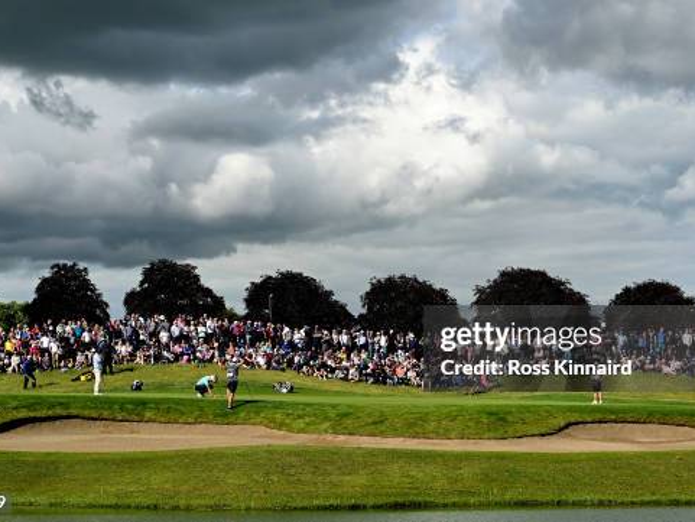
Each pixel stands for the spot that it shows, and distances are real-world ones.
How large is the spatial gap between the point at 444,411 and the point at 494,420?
8.00 feet

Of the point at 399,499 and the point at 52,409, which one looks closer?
the point at 399,499

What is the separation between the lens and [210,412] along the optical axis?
1980 inches

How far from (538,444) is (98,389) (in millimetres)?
25016

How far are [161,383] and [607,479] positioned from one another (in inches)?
1459

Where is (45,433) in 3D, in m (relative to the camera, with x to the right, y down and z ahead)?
(-13.25, 7.55, 47.46)

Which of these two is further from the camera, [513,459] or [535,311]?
[535,311]

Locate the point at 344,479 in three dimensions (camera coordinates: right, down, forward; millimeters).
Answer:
(-98, 7391, 36656)

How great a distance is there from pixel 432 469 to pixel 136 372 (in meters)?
37.3

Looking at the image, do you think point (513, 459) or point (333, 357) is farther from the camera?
point (333, 357)

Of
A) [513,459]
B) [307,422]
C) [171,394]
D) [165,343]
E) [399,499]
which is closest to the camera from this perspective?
[399,499]

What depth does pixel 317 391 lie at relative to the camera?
227 ft

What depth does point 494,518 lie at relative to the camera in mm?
30436

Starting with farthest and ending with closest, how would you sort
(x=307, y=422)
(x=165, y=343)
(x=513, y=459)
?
(x=165, y=343) → (x=307, y=422) → (x=513, y=459)

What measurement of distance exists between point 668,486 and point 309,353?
141 ft

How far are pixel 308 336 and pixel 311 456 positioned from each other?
129 ft

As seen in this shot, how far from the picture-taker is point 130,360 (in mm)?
75387

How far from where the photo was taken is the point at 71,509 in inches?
1297

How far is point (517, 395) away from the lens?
6485cm

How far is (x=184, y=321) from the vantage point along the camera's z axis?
77961 millimetres

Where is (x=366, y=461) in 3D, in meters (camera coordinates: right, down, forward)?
(0.68, 7.24, 39.00)

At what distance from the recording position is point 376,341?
7788 centimetres

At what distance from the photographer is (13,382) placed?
68117mm
